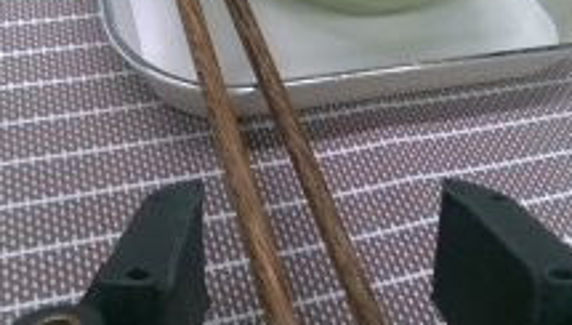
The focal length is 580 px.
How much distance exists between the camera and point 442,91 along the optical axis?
17.4 centimetres

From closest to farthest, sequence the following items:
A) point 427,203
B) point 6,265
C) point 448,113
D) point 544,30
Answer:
1. point 6,265
2. point 427,203
3. point 448,113
4. point 544,30

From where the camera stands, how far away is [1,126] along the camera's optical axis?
0.145 meters

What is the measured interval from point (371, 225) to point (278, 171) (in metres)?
0.027

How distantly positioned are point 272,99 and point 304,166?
0.021 meters

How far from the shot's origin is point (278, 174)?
148 mm

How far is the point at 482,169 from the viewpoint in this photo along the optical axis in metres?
0.159

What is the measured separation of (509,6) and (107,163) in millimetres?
141

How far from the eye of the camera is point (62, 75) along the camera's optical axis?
0.158 meters

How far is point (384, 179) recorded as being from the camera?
152mm

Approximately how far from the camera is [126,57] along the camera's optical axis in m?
0.138

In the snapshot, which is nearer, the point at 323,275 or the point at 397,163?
the point at 323,275

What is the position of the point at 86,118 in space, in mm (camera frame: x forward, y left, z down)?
(150, 52, -11)

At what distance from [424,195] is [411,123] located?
0.024m

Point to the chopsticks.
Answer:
(264, 262)

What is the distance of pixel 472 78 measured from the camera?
0.169m

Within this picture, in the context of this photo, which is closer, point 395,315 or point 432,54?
point 395,315

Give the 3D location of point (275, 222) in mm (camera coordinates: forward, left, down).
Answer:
(140, 3, 15)
